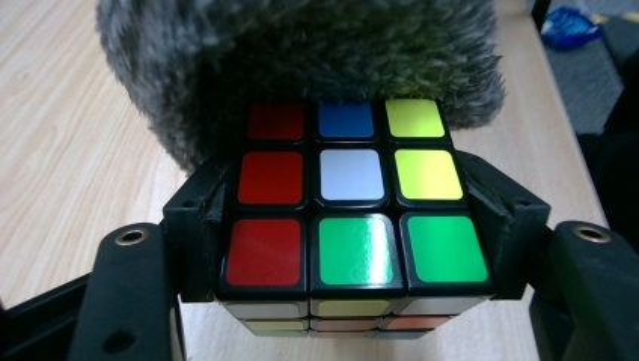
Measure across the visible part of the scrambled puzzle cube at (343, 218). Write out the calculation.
Physical size ≈ 6.0 cm
Edges: (225, 218), (472, 218)
Apparent size = 472 − 225 = 247 px
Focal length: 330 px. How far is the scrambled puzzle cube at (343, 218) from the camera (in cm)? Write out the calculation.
Distance from the camera = focal length × physical size / apparent size = 330 × 6.0 / 247 = 8.0 cm
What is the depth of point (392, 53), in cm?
8.7
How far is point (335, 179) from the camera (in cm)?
8.5
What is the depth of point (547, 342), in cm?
6.4
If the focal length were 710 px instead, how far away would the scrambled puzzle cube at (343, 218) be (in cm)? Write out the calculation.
Distance from the camera = focal length × physical size / apparent size = 710 × 6.0 / 247 = 17.2 cm
